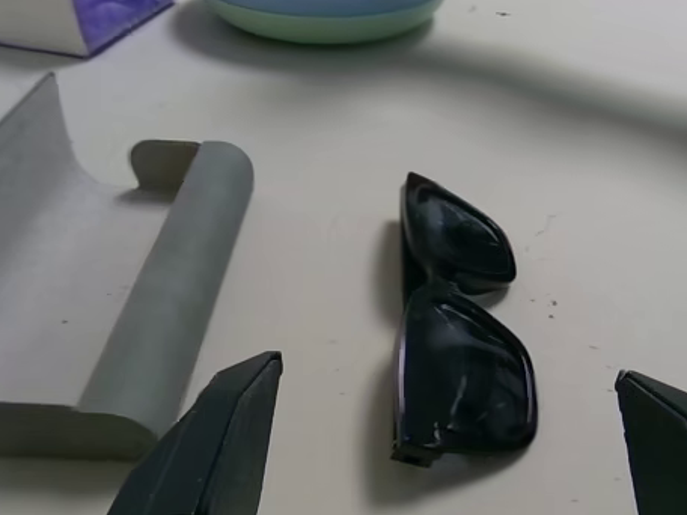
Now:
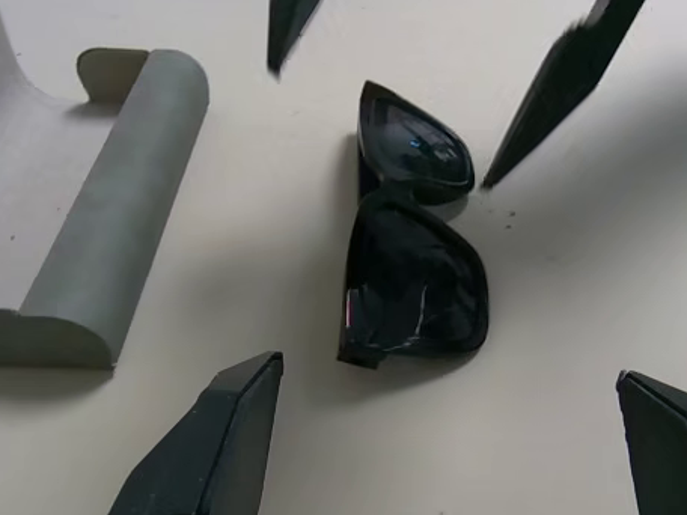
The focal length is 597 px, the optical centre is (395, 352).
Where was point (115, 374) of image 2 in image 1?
hidden
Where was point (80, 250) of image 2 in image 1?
[135, 344]
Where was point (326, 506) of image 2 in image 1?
out of view
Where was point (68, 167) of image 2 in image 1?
[118, 253]
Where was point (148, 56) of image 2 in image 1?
[199, 147]
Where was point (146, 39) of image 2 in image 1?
[193, 128]
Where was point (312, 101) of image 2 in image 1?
[353, 189]
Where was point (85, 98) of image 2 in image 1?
[134, 185]
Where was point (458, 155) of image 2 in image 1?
[499, 245]
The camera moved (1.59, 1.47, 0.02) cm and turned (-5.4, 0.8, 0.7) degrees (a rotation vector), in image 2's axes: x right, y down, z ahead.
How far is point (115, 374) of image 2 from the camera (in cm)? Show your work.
In image 1: hidden, so can't triangulate
Estimated depth ≈ 21.8 cm
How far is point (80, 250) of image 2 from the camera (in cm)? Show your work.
In image 1: (135, 344)
Lens distortion: small
With the camera's turn undone = (135, 344) rotated by (5.4, -0.8, -0.7) degrees = (123, 291)
Parallax in x = 123 - 80 = 43 px
Pixels from centre = 123 - 395 = -272 px
Depth = (focal length · move right - pixels from centre · move ahead) / parallax = (597 · 1.59 - (-272) · 0.02) / 43 = (949.23 - (-5.44)) / 43 = 954.67 / 43 = 22.2 cm
